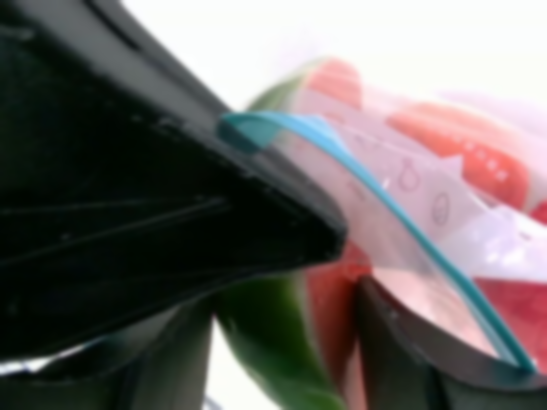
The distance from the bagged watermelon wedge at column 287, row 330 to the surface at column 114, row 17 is 0.084 m.
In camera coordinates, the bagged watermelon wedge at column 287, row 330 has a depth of 0.114 m.
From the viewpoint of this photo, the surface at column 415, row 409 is 0.076 m away.
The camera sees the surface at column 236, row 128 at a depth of 0.091 m.
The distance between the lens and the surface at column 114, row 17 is 0.077 m.
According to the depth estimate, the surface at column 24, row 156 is 0.067 m from the camera.
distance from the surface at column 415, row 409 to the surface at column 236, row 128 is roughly 0.067 m
